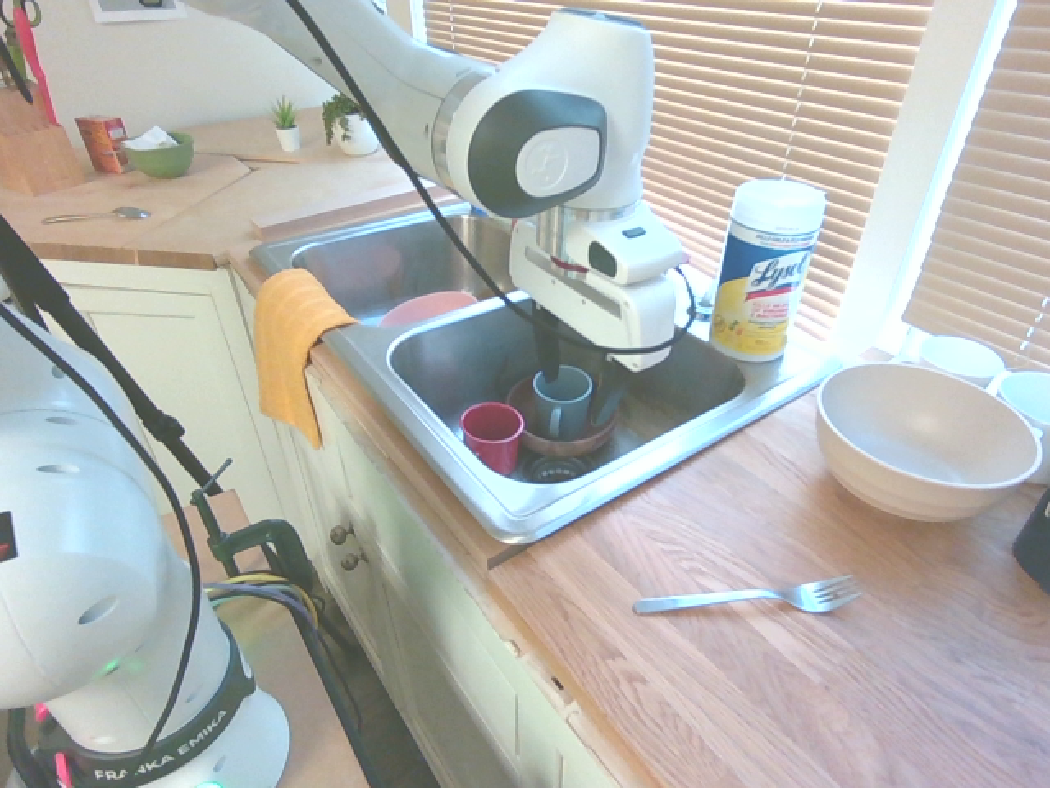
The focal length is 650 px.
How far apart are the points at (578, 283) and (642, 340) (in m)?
0.09
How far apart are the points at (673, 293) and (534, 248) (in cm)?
15.6
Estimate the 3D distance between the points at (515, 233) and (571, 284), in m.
0.09
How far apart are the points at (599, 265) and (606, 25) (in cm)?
16.3
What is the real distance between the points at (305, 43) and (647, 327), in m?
0.31
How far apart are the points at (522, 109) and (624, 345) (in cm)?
21.0
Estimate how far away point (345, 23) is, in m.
0.42
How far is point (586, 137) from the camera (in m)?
0.43
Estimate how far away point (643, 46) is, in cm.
45.0
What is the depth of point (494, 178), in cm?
42.2
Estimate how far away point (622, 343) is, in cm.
54.3
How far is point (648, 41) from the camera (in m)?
0.45
